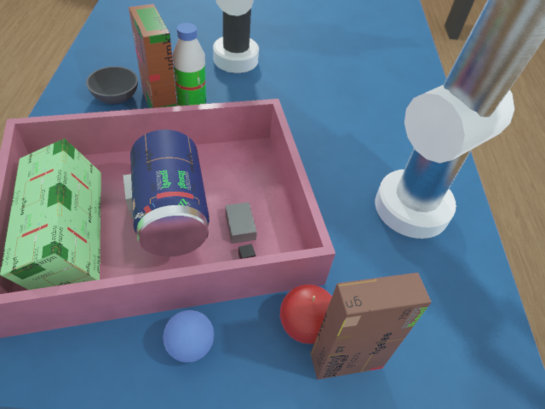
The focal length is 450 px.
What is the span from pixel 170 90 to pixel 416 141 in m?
0.401

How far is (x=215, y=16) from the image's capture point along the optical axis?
1022 millimetres

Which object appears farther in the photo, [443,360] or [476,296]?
[476,296]

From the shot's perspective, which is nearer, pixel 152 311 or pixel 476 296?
pixel 152 311

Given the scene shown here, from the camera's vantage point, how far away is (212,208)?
668 millimetres

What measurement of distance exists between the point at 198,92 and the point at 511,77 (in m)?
0.476

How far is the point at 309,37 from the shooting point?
0.999 metres

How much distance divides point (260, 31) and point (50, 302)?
2.397ft

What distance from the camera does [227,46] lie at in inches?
34.19

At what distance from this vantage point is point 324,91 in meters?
0.877

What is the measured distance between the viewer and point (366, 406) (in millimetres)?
510

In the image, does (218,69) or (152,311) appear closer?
(152,311)

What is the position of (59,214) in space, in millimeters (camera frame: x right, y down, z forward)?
(-244, 11, 520)

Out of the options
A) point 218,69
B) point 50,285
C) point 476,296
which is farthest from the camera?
point 218,69

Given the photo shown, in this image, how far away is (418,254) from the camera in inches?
25.55

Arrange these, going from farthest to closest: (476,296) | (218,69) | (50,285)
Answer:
(218,69) > (476,296) > (50,285)

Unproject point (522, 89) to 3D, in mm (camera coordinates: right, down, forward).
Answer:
(1388, -636, 2525)

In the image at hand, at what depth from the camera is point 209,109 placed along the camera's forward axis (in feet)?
2.301

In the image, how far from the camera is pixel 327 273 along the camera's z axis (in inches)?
22.89

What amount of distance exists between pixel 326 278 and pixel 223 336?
0.150m

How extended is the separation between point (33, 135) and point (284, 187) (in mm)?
379

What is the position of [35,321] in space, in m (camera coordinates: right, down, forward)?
(-0.268, 0.133, 0.515)

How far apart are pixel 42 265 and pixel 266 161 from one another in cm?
36.8
